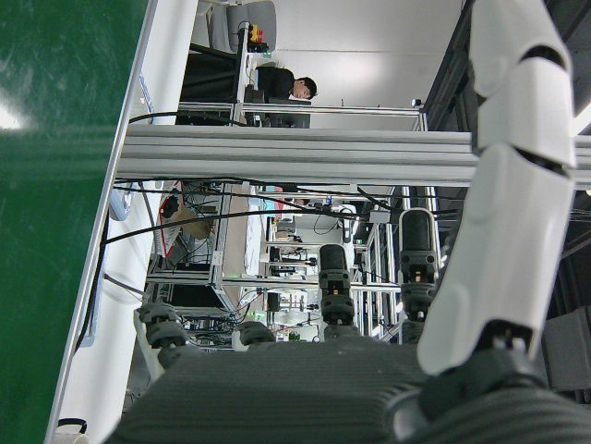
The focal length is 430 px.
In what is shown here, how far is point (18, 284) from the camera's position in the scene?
22.8cm

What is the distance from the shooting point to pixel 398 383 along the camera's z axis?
0.108 meters

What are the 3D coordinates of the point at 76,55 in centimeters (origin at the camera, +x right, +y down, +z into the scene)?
(-14.2, -10.9, 27.4)

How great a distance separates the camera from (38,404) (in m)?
0.256

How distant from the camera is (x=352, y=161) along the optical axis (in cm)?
50.6

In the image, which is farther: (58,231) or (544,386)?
(58,231)

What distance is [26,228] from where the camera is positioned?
0.763 feet

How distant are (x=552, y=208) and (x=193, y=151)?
45.5 centimetres

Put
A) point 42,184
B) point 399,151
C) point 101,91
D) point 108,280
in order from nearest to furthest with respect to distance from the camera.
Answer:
point 42,184 < point 101,91 < point 399,151 < point 108,280

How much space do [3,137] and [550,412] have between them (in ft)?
0.804

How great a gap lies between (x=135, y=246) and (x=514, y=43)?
111.1cm

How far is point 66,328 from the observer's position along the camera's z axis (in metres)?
0.285

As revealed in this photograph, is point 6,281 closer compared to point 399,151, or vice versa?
point 6,281

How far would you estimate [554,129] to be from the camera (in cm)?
10.1

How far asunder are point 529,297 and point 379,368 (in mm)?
41

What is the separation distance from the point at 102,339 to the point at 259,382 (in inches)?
36.91

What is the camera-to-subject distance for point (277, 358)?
0.383 ft

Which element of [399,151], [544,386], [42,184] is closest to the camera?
[544,386]

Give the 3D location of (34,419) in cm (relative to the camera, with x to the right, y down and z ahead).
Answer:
(-15.5, 11.5, 25.2)

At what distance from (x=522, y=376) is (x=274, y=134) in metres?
0.455

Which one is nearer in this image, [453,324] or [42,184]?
[453,324]

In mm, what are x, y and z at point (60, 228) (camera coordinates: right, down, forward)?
(-149, 2, 270)

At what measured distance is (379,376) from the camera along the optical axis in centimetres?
10.9
